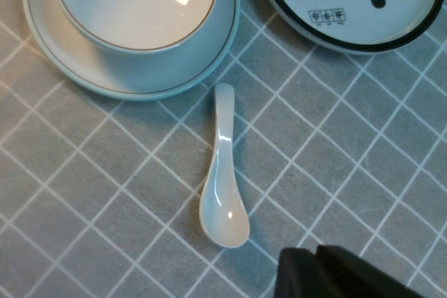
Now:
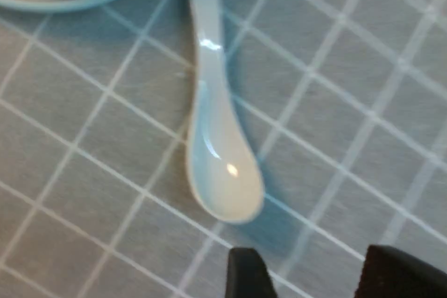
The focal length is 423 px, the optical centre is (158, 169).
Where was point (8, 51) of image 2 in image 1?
[90, 120]
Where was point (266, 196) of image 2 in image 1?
[250, 241]
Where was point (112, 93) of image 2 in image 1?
[154, 156]
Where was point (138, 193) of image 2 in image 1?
[161, 226]
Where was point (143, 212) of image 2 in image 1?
[162, 240]
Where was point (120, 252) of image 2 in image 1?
[143, 267]
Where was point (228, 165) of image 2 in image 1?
[228, 212]
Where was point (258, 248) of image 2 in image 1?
[244, 281]
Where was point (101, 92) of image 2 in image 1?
[147, 154]
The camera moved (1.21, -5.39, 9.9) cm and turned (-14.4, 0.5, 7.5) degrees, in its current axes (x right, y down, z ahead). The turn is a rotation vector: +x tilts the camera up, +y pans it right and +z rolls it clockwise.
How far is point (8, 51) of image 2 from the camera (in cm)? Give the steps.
In image 1: (90, 120)
Lens distortion: small
With the camera's turn undone = (90, 120) rotated by (14.4, -0.5, -7.5) degrees = (68, 17)
Disparity in x = 68 - 8 = 60 px
Pixels from centre = 68 - 158 = -90 px
Depth = (focal length · move right - pixels from centre · move ahead) / disparity = (423 · 1.21 - (-90) · 9.9) / 60 = (511.83 - (-891)) / 60 = 1402.83 / 60 = 23.4 cm
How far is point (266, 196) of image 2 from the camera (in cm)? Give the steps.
In image 1: (250, 241)
Lens distortion: small
With the camera's turn undone = (250, 241) rotated by (14.4, -0.5, -7.5) degrees = (247, 122)
Disparity in y = 122 - 196 = -74 px
Pixels from centre = 122 - 169 = -47 px
Depth = (focal length · move down - pixels from centre · move ahead) / disparity = (423 · (-5.39) - (-47) · 9.9) / (-74) = (-2279.97 - (-465.3)) / (-74) = -1814.67 / (-74) = 24.5 cm
